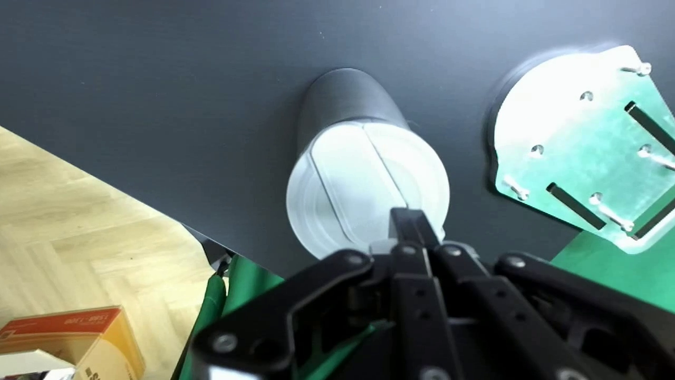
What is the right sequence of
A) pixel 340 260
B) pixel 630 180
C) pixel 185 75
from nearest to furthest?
pixel 340 260
pixel 185 75
pixel 630 180

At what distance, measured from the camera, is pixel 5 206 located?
1234 millimetres

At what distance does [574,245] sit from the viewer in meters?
0.616

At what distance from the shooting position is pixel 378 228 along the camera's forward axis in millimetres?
194

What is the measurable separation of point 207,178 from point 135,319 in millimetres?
1255

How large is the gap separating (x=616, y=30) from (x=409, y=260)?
0.425 meters

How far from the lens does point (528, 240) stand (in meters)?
0.498

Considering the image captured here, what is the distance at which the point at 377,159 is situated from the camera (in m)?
0.190

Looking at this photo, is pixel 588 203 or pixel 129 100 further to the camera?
pixel 588 203

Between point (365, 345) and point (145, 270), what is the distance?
145.3cm

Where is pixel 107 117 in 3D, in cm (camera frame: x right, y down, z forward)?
(-24.7, -8.0, 41.2)

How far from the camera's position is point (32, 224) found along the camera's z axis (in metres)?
1.262

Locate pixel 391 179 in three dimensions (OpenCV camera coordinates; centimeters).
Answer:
(2.6, -0.6, 19.1)

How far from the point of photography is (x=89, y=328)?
1314mm

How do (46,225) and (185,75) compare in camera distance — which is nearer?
(185,75)

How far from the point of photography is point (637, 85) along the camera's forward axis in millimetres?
403

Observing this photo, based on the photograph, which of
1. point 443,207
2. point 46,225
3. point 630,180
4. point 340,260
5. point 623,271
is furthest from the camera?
point 46,225

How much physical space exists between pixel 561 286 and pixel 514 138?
350mm

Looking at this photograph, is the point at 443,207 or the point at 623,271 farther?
the point at 623,271

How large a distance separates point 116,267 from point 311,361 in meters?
1.469

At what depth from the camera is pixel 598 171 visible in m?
0.439

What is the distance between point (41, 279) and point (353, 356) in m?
1.658

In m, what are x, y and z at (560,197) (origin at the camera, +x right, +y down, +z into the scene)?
(0.257, 0.006, 0.451)
